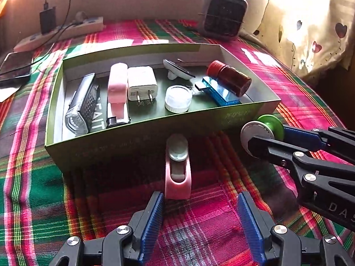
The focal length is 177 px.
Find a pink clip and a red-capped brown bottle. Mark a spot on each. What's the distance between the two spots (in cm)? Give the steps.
Pink clip: pixel (177, 169), depth ≈ 12.6 cm
Red-capped brown bottle: pixel (229, 76), depth ≈ 21.4 cm
Offset in the image plane ≈ 12.2 cm
Depth offset = 21.4 - 12.6 = 8.8 cm
Distance = sqrt(offset in the image plane^2 + depth offset^2) = sqrt(12.2^2 + 8.8^2) = 15.0 cm
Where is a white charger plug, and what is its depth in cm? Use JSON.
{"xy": [142, 82], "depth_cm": 17.1}
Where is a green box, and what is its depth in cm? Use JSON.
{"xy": [154, 139], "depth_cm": 14.0}
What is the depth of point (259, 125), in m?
0.14
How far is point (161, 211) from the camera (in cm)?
11.2
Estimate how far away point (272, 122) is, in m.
0.16
